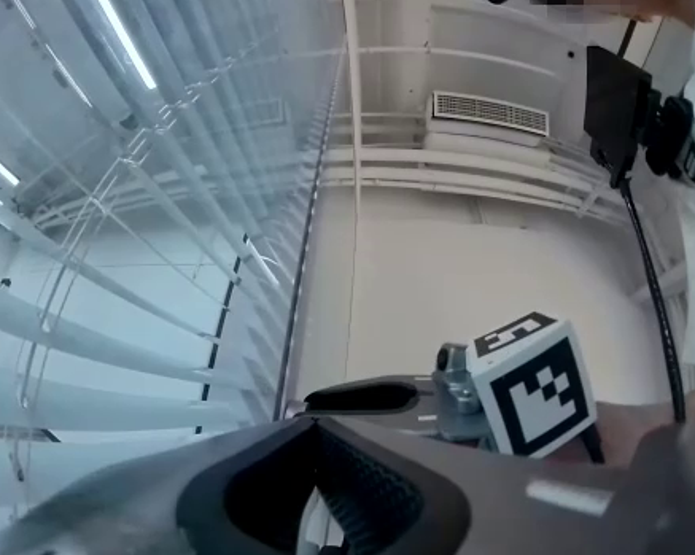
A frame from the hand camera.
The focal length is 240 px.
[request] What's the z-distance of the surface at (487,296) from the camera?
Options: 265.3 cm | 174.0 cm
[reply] 174.0 cm
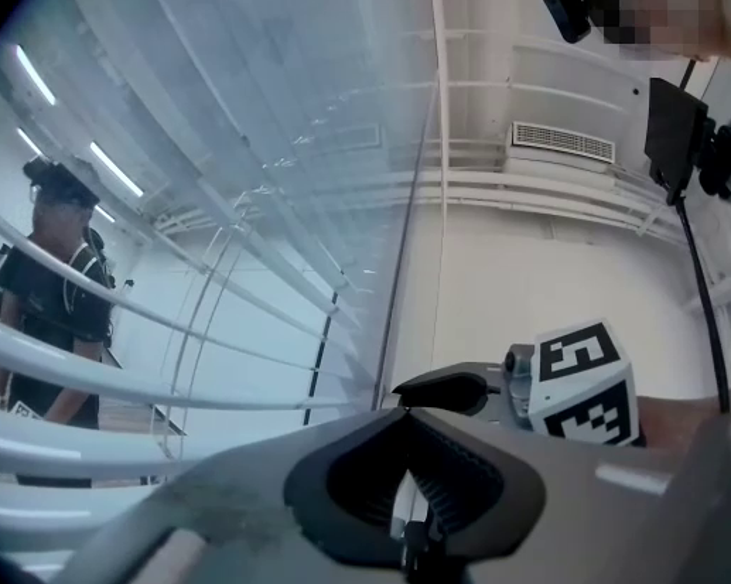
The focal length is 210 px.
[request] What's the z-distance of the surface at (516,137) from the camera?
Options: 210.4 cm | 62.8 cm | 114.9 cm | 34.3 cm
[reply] 114.9 cm
